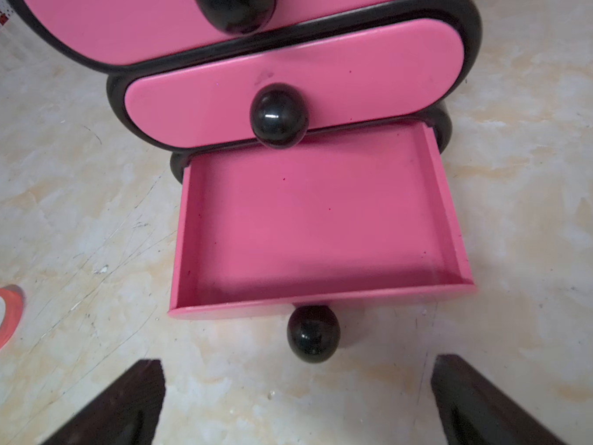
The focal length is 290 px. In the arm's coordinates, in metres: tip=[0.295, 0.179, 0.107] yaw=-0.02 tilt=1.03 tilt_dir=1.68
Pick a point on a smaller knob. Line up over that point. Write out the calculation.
Smaller knob: pixel (278, 106)
Going straight down, the gripper lands at: (330, 394)
Offset right in the image ~ -0.007 m
Offset up in the image ~ 0.113 m
Image right, in the arm's axes = (cos(yaw), sin(yaw)) = (cos(-0.02), sin(-0.02)) = (1.000, -0.020)
Image up, in the arm's axes = (-sin(yaw), cos(yaw)) = (0.020, 1.000)
Move = offset right * image right + offset up * image up = -0.007 * (1.000, -0.020) + 0.113 * (0.020, 1.000) = (-0.005, 0.113) m
New position = tip + move = (0.295, 0.179) + (-0.005, 0.113) = (0.290, 0.292) m
Distance to move = sqrt((-0.005)**2 + 0.113**2) = 0.113 m
Already lined up (within 0.02 m)? 0.113 >= 0.02, so no
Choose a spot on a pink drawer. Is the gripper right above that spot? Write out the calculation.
Pink drawer: pixel (374, 73)
Going straight down, the gripper lands at: (330, 394)
Offset right in the image ~ 0.041 m
Offset up in the image ~ 0.126 m
Image right, in the arm's axes = (cos(yaw), sin(yaw)) = (cos(-0.02), sin(-0.02)) = (1.000, -0.020)
Image up, in the arm's axes = (-sin(yaw), cos(yaw)) = (0.020, 1.000)
Move = offset right * image right + offset up * image up = 0.041 * (1.000, -0.020) + 0.126 * (0.020, 1.000) = (0.044, 0.125) m
New position = tip + move = (0.295, 0.179) + (0.044, 0.125) = (0.339, 0.304) m
Distance to move = sqrt(0.044**2 + 0.125**2) = 0.133 m
Lined up (within 0.02 m)? 0.133 >= 0.02, so no
